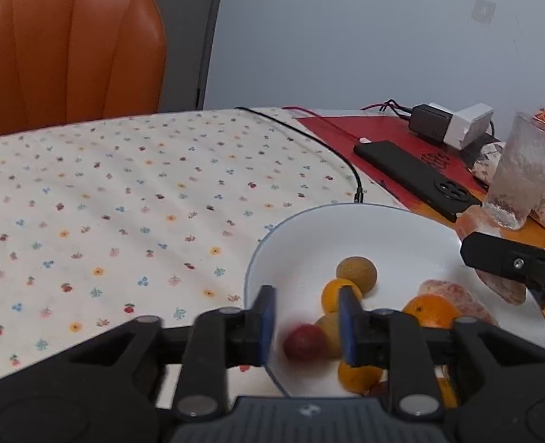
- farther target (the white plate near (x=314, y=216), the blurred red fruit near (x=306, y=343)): The white plate.
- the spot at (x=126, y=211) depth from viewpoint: 28.8 centimeters.
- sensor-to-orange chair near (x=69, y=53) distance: 71.9 centimeters.
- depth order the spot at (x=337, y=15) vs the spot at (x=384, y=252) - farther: The spot at (x=337, y=15).
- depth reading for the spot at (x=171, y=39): 162.5 centimeters.
